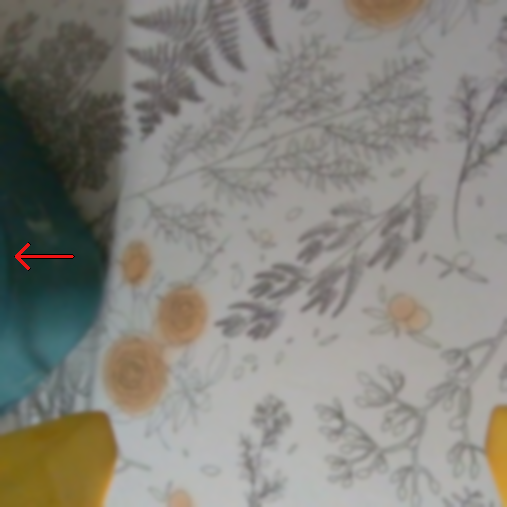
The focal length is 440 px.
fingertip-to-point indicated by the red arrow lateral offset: Left by 108 mm.
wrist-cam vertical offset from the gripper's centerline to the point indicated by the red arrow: Up by 5 mm.
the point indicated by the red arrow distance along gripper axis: 83 mm.
